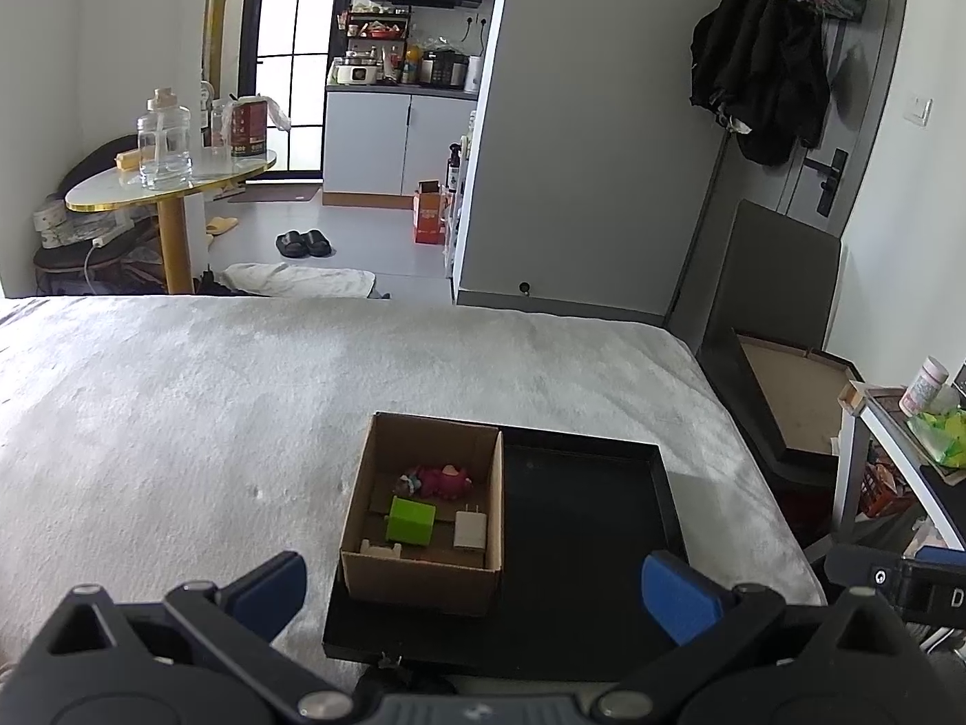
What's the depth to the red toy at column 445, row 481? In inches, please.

24.6 in from the camera.

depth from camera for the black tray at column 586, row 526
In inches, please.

Estimated at 25.6 in.

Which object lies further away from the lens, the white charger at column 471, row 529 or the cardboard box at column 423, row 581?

The white charger is farther.

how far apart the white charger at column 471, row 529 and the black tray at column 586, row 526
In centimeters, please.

Straight line: 16.3 cm.

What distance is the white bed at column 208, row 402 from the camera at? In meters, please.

Somewhere near 0.738 m.

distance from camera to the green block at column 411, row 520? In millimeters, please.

That's 556 mm.

